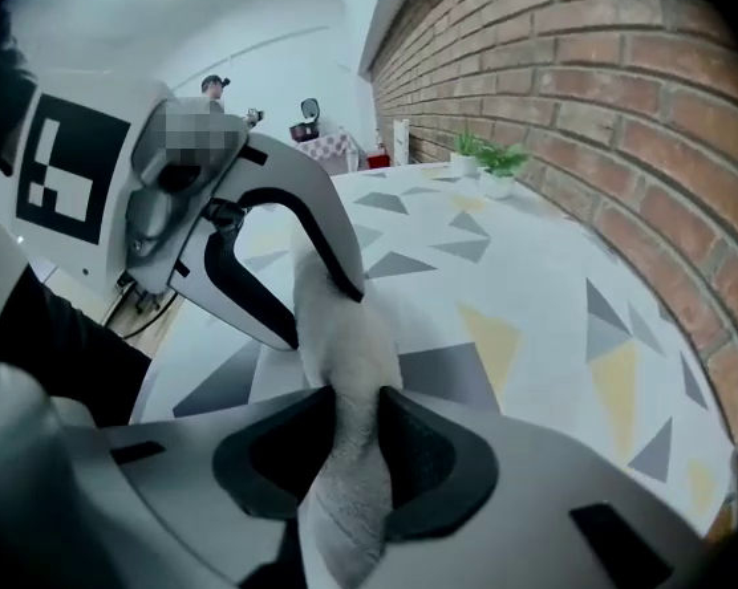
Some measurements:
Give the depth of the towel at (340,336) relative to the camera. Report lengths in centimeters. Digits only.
12.5
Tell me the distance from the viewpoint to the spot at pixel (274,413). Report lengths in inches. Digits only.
2.6
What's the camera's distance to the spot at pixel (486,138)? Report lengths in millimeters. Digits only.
394
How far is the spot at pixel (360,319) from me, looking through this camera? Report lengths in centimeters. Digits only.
13.2
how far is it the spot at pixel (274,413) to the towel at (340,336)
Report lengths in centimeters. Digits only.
6.4
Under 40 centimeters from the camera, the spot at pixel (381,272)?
Yes
